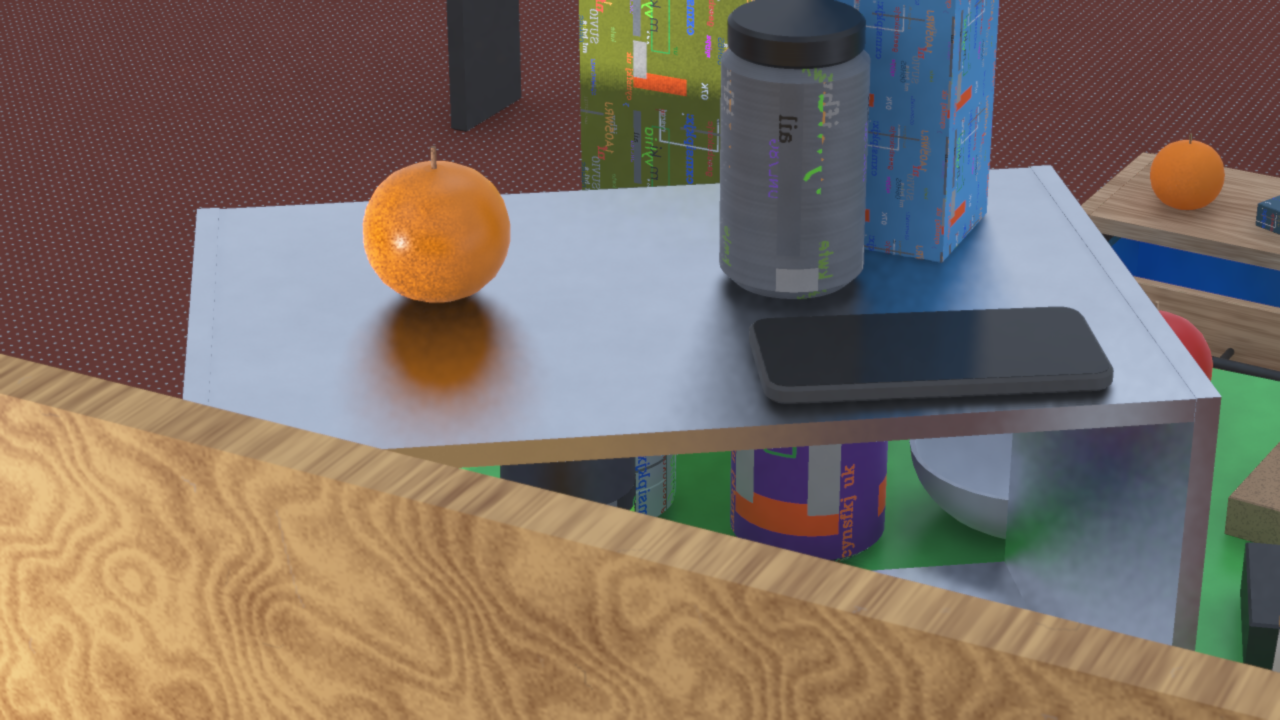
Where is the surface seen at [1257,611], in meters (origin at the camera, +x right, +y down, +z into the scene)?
(0.319, 0.130, 1.332)

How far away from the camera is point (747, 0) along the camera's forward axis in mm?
1463

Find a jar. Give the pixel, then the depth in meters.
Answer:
[793, 147], 1.138 meters

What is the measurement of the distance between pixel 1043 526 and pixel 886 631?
2.459 feet

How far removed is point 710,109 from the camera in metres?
1.503

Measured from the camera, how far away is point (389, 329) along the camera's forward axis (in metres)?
1.149

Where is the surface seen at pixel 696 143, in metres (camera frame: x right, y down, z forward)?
(0.033, -0.127, 1.517)

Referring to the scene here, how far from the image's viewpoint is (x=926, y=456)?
4.926 ft

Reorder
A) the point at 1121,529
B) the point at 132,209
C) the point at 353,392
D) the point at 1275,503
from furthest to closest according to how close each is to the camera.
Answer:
the point at 132,209
the point at 1275,503
the point at 1121,529
the point at 353,392

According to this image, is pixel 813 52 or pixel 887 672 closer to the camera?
pixel 887 672

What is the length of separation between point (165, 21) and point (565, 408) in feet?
13.849

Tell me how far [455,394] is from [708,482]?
459 millimetres

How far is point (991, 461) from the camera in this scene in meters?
1.529

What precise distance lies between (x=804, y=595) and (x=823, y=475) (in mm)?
800

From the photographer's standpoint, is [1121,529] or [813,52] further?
[1121,529]

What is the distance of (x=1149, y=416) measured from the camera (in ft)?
3.557

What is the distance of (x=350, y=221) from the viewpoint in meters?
1.262

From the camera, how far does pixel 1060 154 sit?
175.57 inches
